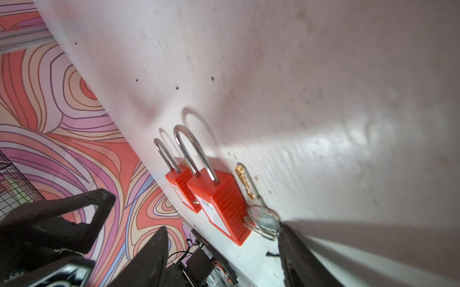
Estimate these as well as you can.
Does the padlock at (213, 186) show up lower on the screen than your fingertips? No.
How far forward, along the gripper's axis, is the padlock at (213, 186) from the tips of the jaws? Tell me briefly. 2 cm or so.
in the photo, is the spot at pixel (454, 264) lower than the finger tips Yes.
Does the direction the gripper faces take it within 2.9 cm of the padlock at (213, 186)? Yes.
